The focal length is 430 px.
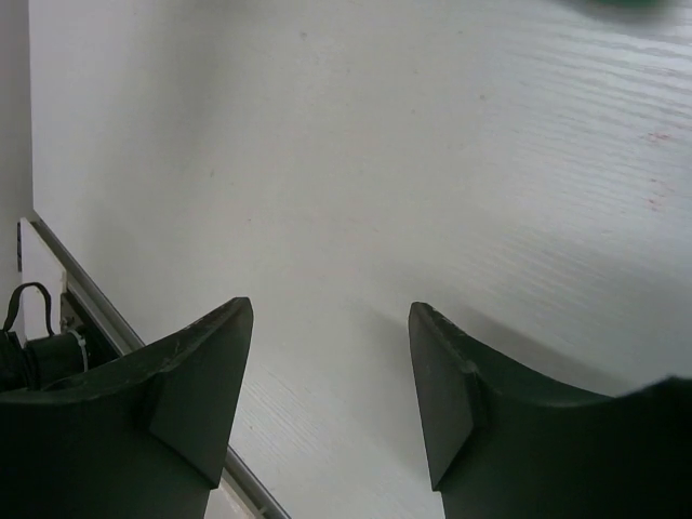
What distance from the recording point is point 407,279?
0.208m

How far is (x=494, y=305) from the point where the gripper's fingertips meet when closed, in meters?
0.076

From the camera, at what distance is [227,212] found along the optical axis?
0.302 meters

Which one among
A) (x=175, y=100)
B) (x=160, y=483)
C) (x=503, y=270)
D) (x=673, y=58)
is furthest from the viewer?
(x=175, y=100)

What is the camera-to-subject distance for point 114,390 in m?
0.071

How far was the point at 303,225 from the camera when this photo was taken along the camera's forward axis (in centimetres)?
25.1

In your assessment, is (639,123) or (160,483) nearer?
(160,483)

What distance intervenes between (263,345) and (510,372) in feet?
0.755

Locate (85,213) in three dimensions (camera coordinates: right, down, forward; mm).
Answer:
(-306, -62, 493)

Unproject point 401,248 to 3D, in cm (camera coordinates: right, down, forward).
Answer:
(2.7, -0.9, 20.7)

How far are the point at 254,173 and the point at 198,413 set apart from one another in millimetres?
200

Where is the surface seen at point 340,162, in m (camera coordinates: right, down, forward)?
(-0.003, -0.055, 0.227)

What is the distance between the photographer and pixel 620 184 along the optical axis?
144 mm

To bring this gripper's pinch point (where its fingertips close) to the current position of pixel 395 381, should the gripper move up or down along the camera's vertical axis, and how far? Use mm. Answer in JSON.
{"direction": "down", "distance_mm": 44}

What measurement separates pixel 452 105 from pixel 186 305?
274 mm

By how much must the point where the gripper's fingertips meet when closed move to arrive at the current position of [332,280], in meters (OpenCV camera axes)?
(-0.002, -0.008, 0.092)

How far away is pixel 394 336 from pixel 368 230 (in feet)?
0.184

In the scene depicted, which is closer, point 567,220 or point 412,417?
point 567,220

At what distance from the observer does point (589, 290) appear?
0.155 m

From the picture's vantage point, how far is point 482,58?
169mm

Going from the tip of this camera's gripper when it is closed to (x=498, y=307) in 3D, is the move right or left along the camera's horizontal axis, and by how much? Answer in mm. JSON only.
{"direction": "right", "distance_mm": 71}

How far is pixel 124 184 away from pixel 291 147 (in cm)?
24.4

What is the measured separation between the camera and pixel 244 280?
11.74 inches

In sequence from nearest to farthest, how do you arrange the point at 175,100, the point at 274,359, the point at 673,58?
1. the point at 673,58
2. the point at 274,359
3. the point at 175,100

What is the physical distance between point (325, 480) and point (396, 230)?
0.558 ft

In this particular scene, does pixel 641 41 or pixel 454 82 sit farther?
pixel 454 82

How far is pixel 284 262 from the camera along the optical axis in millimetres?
267
